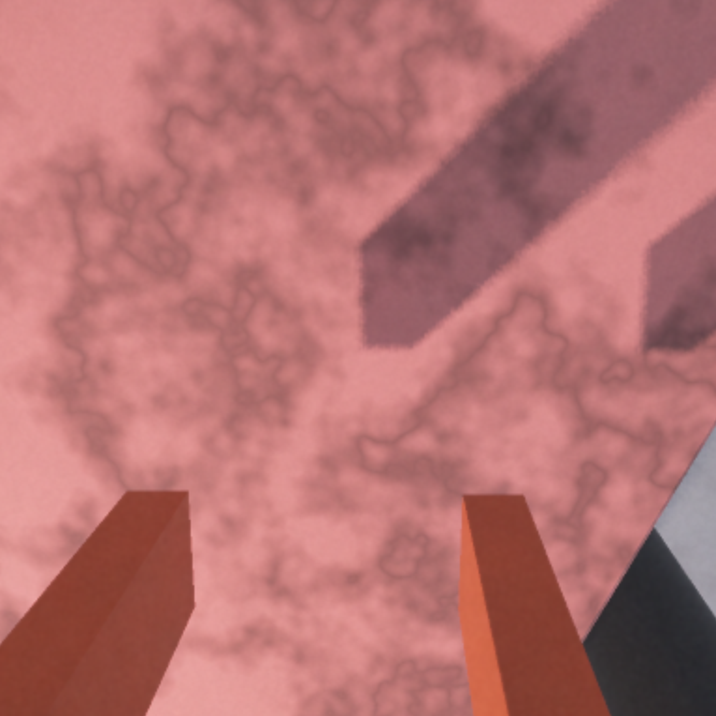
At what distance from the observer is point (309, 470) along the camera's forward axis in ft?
0.49

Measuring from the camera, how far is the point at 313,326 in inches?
5.47

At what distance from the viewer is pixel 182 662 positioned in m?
0.17

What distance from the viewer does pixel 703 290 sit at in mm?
133

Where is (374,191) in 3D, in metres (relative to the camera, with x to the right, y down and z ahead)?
(0.003, -0.032, 0.130)

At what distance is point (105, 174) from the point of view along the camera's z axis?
0.13 metres

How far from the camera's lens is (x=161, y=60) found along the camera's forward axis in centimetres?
12.5

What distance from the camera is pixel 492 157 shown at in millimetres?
127

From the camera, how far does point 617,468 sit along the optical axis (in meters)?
0.14

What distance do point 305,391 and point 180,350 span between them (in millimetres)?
27

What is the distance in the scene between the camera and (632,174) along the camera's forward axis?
12.6 cm

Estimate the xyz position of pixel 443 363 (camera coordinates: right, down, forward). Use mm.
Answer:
(18, 1, 140)

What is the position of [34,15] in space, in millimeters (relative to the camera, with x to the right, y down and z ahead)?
(-58, -62, 123)
